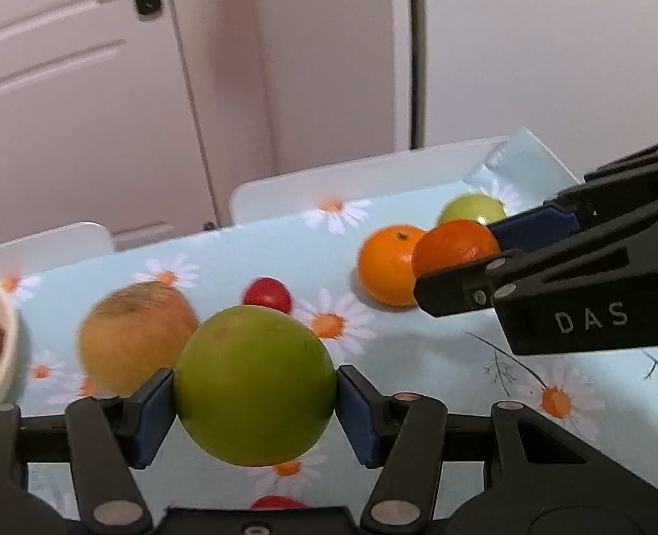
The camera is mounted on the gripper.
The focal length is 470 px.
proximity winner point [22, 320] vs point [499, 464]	point [499, 464]
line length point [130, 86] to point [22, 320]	95.0 centimetres
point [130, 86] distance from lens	107.3 centimetres
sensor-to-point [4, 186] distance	109.8 centimetres
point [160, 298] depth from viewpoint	24.6 centimetres
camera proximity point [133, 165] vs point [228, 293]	point [228, 293]
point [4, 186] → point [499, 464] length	142.3 centimetres
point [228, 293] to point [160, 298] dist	9.2 centimetres
